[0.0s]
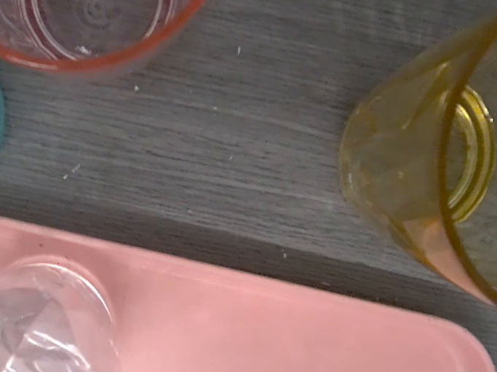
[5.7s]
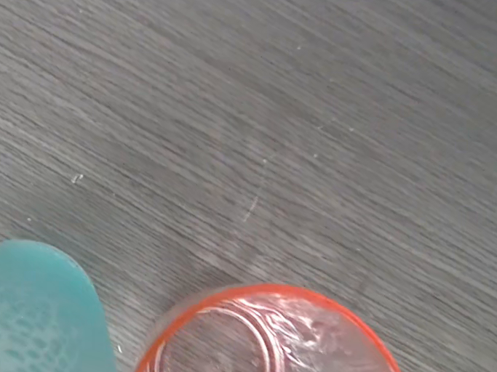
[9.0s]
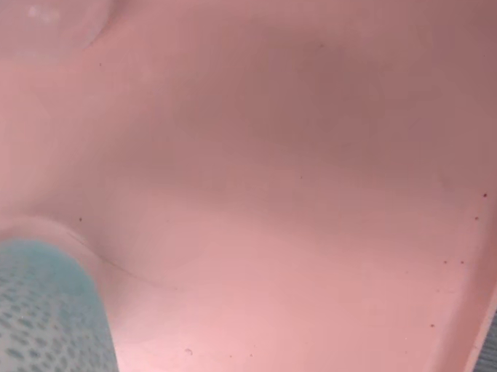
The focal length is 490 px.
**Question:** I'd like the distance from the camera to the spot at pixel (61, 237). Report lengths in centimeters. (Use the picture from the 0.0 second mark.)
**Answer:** Approximately 19cm.

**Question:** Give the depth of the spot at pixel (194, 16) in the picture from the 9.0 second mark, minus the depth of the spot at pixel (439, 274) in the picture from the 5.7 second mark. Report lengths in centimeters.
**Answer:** -8cm.

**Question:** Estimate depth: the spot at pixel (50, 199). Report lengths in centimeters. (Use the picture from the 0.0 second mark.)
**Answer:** Approximately 20cm.

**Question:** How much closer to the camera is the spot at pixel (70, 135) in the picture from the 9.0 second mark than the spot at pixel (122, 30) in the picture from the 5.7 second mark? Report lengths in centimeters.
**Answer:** 6cm.

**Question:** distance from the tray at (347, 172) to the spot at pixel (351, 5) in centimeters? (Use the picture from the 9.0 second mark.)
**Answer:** Approximately 5cm.

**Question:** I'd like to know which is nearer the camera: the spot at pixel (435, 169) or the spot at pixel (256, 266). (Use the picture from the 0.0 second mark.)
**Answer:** The spot at pixel (435, 169).

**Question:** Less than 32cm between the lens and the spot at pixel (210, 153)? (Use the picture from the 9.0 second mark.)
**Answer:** Yes.

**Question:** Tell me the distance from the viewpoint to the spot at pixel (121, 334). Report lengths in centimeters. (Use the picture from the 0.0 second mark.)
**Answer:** Approximately 20cm.

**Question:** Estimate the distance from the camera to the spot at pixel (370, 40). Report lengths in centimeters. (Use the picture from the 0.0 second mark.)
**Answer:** Approximately 22cm.

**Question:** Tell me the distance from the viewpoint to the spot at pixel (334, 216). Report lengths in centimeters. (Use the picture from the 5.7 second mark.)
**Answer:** Approximately 24cm.

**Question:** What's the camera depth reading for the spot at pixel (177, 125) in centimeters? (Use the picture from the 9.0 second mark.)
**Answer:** Approximately 18cm.

